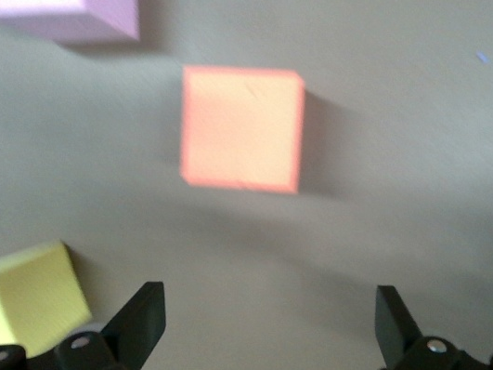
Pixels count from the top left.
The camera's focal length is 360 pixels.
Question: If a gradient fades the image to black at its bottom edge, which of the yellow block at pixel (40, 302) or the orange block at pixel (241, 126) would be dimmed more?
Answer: the yellow block

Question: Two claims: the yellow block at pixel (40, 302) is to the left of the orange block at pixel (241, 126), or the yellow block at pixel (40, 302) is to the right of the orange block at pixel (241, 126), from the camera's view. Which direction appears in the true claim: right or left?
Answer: left

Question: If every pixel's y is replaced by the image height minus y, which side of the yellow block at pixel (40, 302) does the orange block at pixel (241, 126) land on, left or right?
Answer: right

